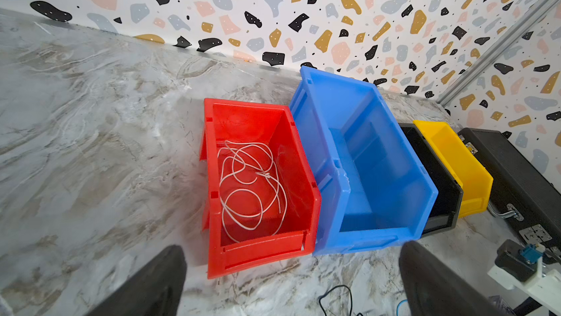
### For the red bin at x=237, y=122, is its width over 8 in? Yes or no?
No

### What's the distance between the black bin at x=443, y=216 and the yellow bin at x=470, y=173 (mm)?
156 mm

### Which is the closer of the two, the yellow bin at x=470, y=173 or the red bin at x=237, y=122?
The red bin

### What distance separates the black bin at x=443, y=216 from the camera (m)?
0.364 m

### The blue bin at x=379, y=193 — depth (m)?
0.360 m

